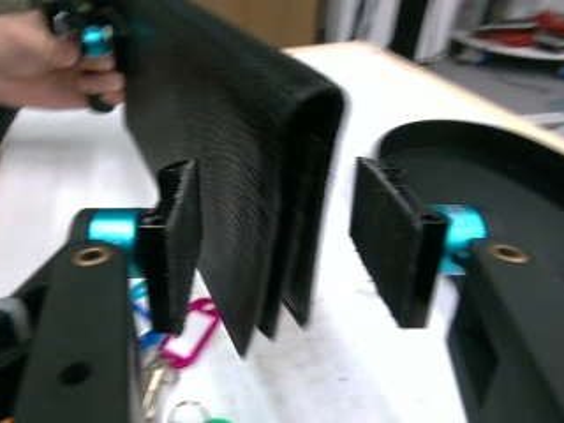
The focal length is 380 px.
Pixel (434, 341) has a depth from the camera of 218 millimetres.
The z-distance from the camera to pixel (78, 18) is 204 millimetres.
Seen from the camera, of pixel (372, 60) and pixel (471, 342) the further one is pixel (372, 60).
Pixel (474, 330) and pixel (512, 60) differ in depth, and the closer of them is pixel (474, 330).
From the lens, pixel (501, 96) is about 2151 millimetres away.
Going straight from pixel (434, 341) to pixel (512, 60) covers 2975 millimetres.
